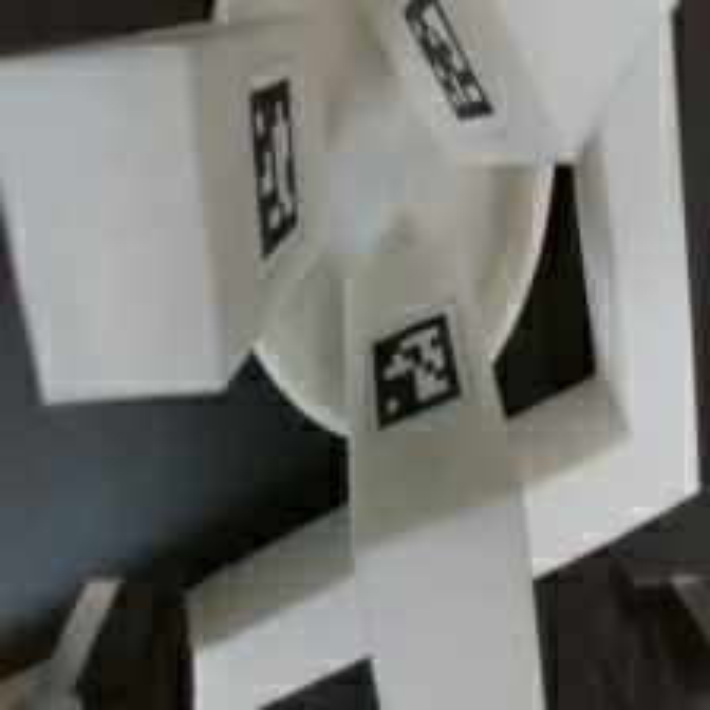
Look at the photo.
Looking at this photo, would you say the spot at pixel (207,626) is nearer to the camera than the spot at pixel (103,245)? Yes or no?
no

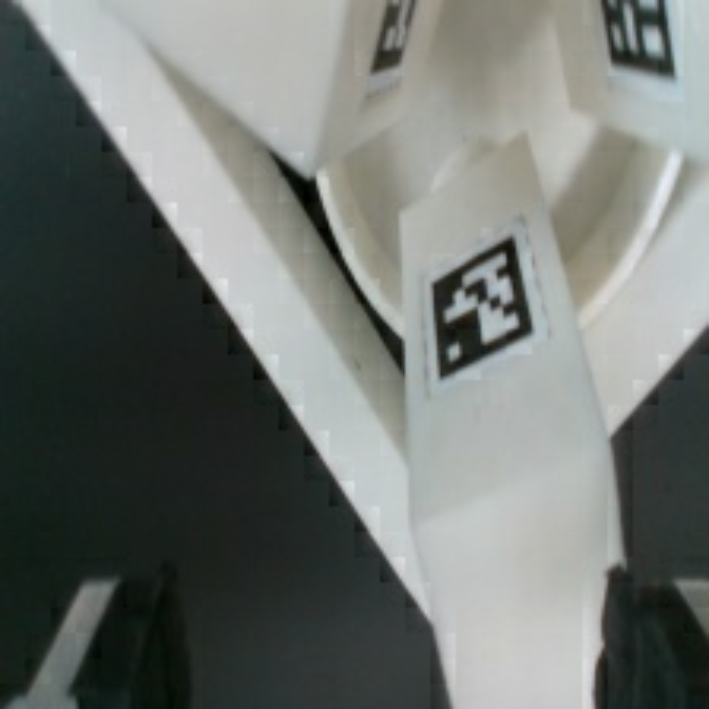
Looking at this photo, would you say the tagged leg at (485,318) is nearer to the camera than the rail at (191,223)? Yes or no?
yes

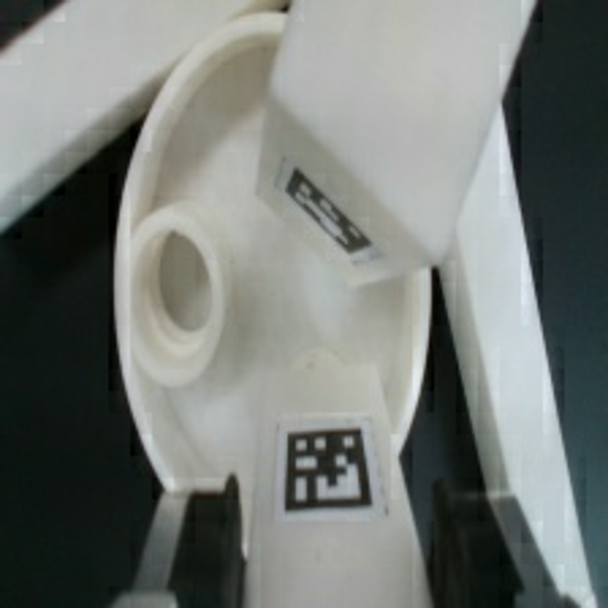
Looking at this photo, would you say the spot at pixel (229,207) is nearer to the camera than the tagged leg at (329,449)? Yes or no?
no

